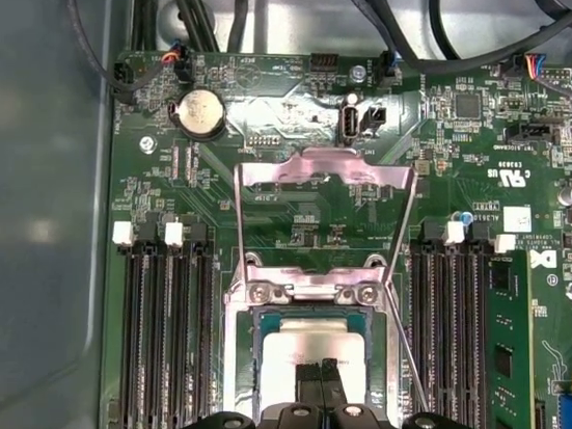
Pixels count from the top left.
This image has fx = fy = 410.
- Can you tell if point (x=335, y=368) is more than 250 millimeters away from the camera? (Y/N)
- N
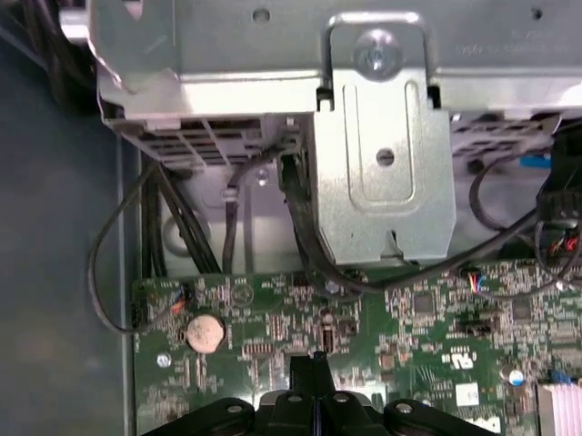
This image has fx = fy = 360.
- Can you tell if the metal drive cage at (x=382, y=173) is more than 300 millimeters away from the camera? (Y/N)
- N
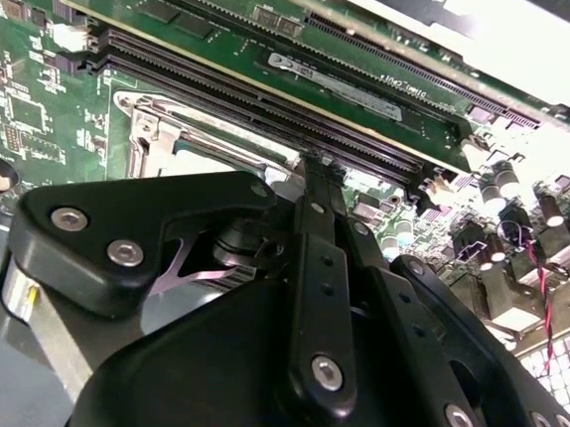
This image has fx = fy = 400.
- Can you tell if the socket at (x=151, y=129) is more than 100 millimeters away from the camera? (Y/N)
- Y
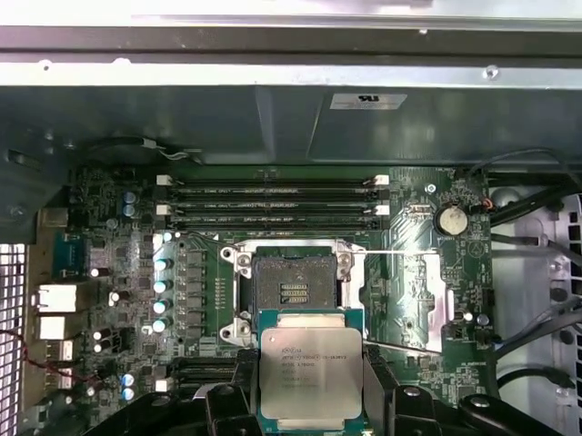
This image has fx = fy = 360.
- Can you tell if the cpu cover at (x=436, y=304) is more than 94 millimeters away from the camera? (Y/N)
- Y
